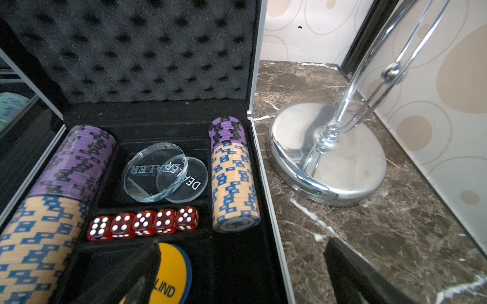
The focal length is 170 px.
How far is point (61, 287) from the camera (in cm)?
11.2
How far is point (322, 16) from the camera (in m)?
0.359
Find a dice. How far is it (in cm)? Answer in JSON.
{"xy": [186, 222], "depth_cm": 14.4}
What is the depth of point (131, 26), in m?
0.140
